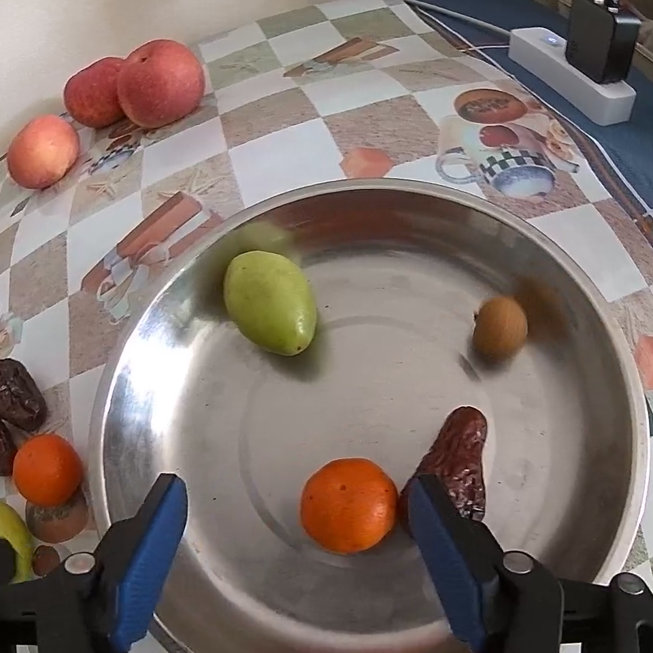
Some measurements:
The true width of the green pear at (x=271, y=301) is 4.1 cm.
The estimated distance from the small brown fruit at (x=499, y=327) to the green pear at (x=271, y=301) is 9.7 cm.
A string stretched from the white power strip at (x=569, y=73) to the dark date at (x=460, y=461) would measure 30.7 cm.
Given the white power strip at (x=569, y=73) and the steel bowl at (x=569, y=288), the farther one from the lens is the white power strip.
